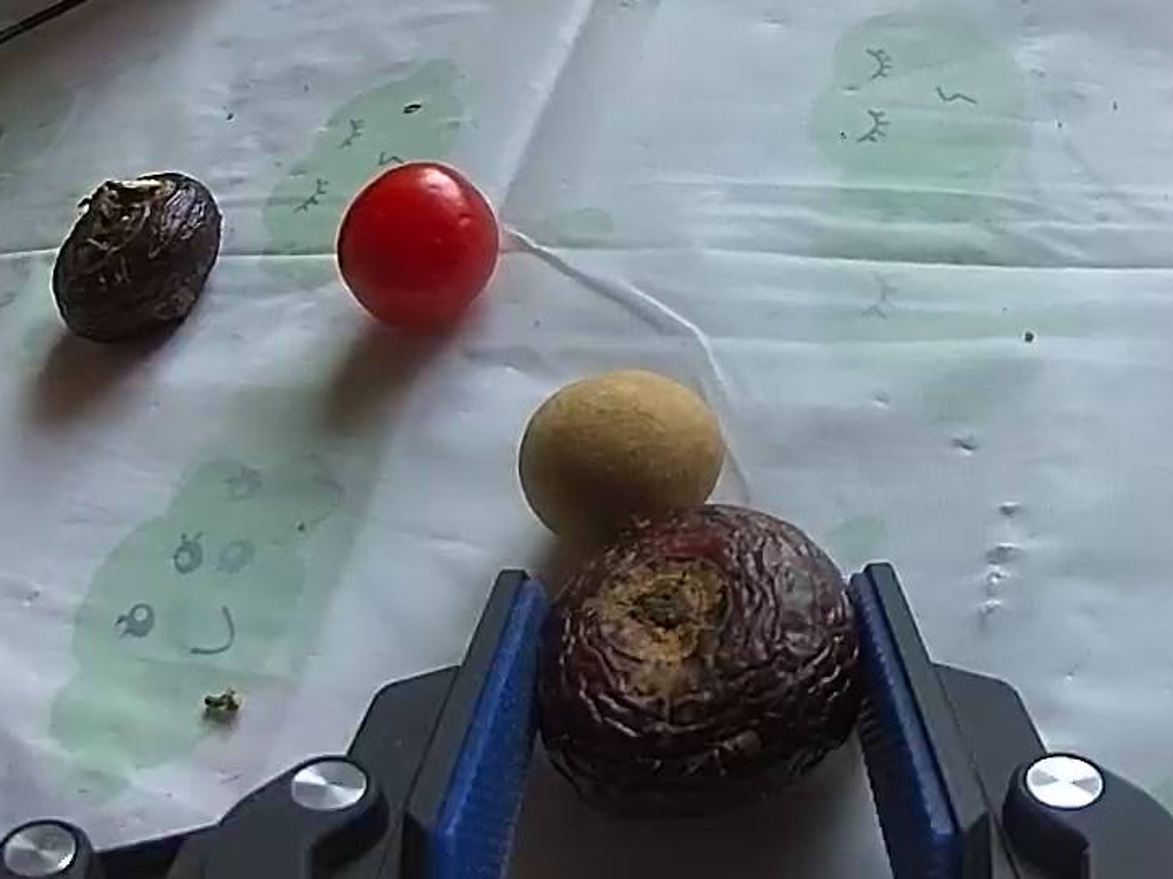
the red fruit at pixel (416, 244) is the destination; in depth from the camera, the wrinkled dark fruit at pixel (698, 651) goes farther
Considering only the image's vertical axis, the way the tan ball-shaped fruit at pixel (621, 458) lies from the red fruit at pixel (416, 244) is down.
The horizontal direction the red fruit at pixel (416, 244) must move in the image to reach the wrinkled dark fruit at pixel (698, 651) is right.
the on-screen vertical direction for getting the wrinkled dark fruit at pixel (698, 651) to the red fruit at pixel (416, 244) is up
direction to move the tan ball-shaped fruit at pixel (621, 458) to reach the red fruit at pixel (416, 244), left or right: left
